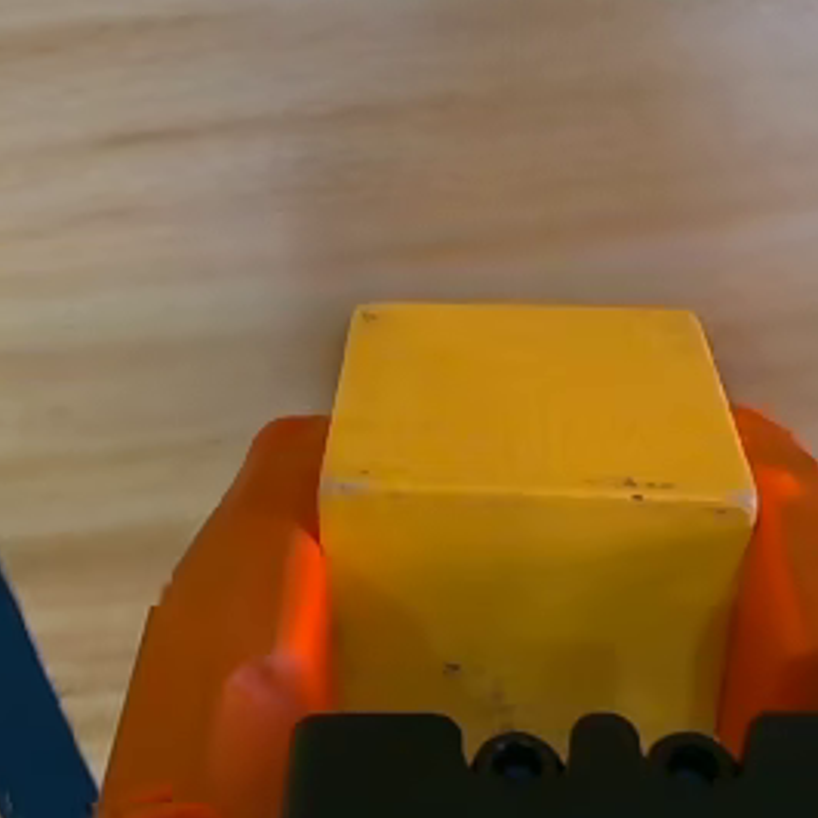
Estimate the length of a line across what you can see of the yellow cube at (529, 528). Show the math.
True size ~ 4.1 cm
Endpoints: (321, 528), (754, 528)
Size in the image = 754 - 321 = 433 px
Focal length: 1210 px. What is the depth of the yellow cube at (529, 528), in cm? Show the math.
Distance = focal length * true size / size in the image = 1210 * 4.1 / 433 = 11.5 cm
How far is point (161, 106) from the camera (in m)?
0.144
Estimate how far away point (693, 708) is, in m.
0.127
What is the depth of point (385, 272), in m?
0.154
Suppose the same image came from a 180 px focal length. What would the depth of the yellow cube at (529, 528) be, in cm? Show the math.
Distance = focal length * true size / size in the image = 180 * 4.1 / 433 = 1.7 cm
